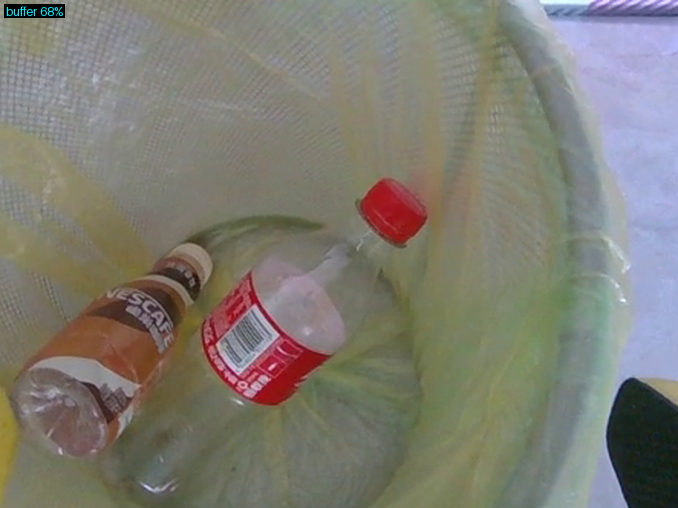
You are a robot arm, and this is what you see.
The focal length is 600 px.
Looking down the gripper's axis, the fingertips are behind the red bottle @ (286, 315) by 0.164 metres.
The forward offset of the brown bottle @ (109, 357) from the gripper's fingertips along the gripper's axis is 0.165 metres.
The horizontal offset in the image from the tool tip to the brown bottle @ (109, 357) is 0.099 metres to the left.
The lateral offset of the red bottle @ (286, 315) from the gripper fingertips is 0.010 metres to the left.
